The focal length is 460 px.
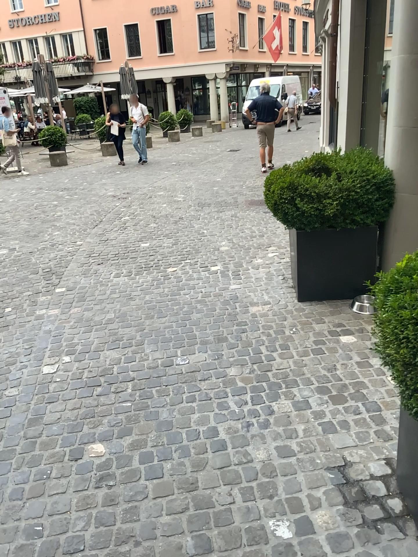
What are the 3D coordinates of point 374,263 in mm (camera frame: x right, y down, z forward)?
(1284, -70, 3584)

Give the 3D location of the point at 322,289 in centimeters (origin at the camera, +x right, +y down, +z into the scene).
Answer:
(90, 13, 368)

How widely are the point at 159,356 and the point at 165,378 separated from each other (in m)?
0.28

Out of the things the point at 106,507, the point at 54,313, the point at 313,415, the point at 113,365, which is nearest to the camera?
the point at 106,507

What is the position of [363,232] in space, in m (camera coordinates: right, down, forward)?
(1.18, -0.30, 3.52)

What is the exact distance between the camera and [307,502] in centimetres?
188

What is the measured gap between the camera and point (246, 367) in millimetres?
2889

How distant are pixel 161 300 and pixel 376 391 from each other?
2030mm

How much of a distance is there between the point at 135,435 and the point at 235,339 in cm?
109

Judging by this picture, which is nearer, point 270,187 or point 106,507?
point 106,507

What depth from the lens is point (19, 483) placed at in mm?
2145

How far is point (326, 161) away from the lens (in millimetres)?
3578

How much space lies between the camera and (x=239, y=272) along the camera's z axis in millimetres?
4453

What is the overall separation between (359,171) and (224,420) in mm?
2010

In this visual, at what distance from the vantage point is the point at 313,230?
3.53 metres

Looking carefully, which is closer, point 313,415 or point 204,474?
point 204,474

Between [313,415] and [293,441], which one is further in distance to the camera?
[313,415]

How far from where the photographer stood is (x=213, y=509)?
6.22 ft

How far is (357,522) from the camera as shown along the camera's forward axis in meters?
1.77

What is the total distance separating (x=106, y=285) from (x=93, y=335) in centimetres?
106

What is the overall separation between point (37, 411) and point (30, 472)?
0.50 m

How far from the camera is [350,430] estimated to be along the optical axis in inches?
88.8

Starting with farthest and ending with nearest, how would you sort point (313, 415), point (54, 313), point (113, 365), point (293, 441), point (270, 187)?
point (54, 313) > point (270, 187) > point (113, 365) > point (313, 415) > point (293, 441)
